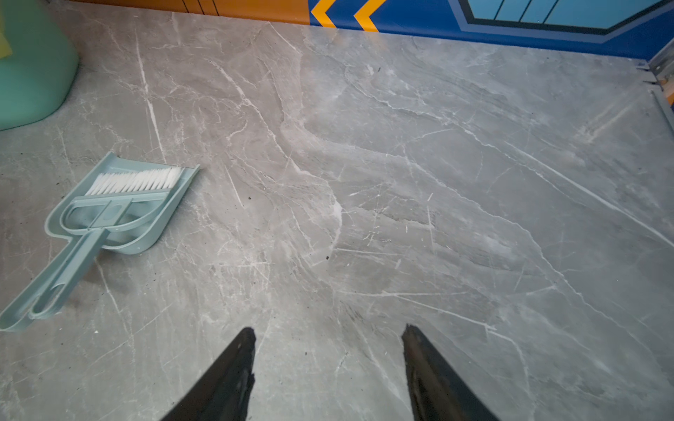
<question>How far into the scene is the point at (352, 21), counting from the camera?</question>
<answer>Around 446 mm.</answer>
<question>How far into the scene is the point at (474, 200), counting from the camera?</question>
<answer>Around 261 mm.</answer>
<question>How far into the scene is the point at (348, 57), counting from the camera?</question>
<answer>Around 386 mm.</answer>
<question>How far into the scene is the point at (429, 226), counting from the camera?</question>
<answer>Around 251 mm.</answer>
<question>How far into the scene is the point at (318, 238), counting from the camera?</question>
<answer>Around 250 mm.</answer>
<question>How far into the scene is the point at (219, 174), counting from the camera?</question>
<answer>Around 294 mm.</answer>
